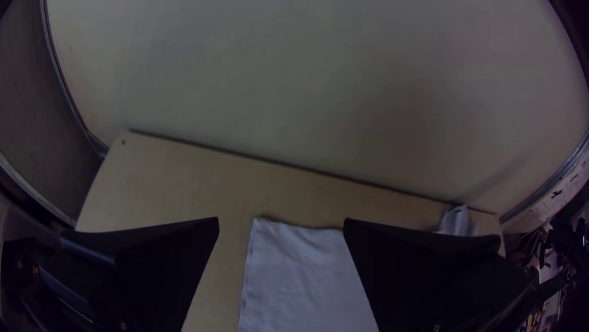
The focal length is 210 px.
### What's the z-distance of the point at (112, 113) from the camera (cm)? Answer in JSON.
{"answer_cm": 31.5}

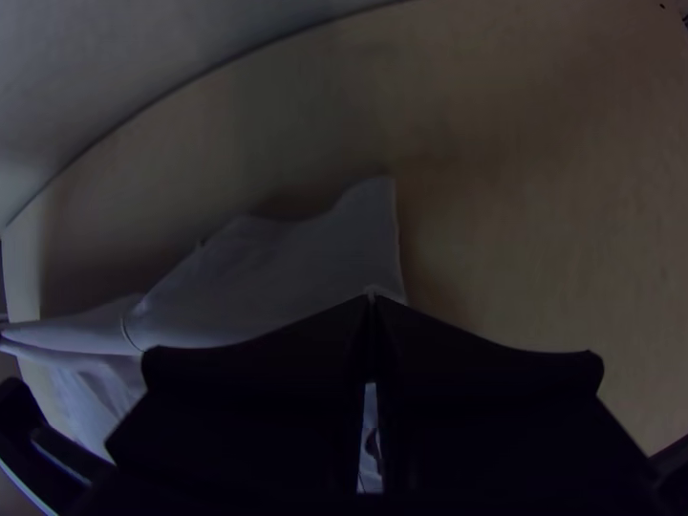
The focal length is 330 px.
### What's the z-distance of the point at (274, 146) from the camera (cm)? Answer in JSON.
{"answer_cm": 21.6}

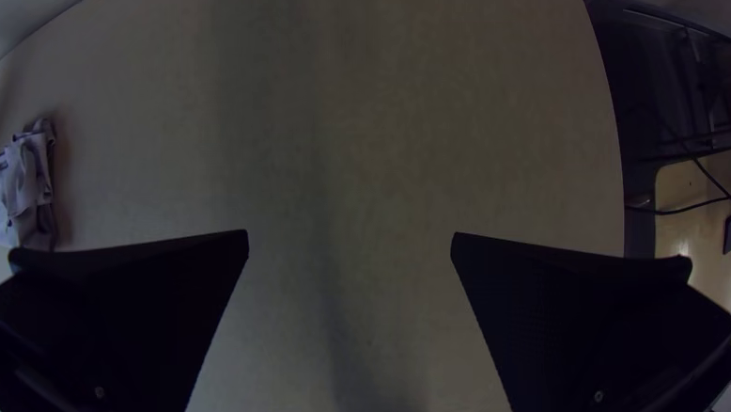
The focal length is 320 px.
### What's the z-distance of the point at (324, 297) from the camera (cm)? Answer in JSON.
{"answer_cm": 28.7}

